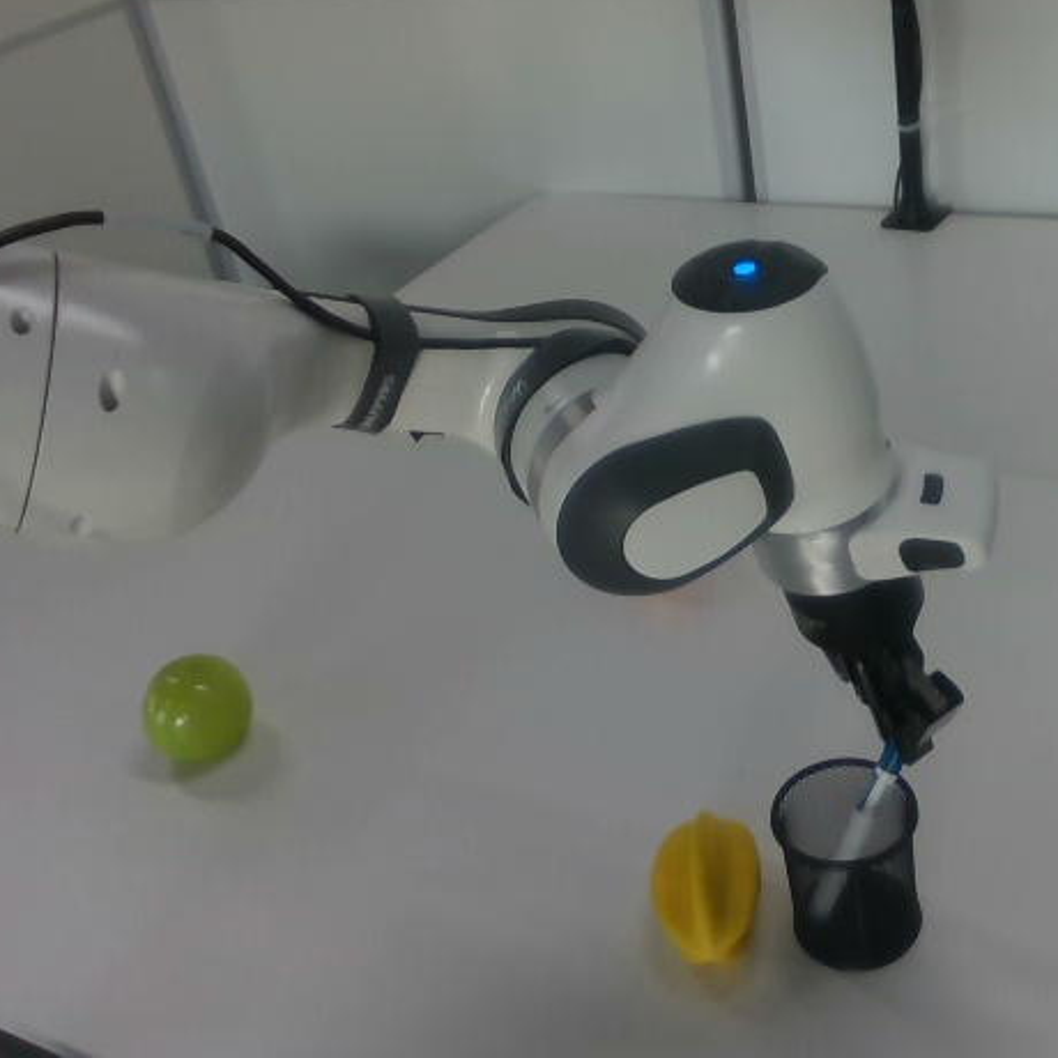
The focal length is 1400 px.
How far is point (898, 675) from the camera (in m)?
0.762
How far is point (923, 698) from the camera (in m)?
0.762
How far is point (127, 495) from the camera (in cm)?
50.8
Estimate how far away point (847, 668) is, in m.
0.813
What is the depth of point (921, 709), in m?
0.756
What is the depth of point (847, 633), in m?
0.742
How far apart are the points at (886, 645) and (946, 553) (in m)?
0.083
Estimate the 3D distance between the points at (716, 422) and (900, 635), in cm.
19.5
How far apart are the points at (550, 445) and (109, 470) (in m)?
0.199
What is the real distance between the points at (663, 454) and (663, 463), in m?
0.005
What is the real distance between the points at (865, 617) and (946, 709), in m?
0.076
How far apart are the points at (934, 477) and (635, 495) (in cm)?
17.4
